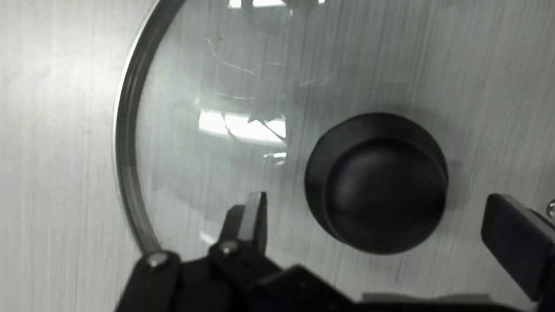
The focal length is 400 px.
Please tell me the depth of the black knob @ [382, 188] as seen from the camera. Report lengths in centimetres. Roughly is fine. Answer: 15 centimetres.
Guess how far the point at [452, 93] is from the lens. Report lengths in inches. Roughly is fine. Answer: 8 inches.
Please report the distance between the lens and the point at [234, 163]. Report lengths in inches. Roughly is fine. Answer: 8 inches.
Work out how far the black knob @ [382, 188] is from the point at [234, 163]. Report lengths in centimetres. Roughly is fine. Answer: 8 centimetres.
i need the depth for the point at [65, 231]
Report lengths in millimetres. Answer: 223 millimetres.
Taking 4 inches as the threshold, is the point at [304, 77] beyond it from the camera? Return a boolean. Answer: True
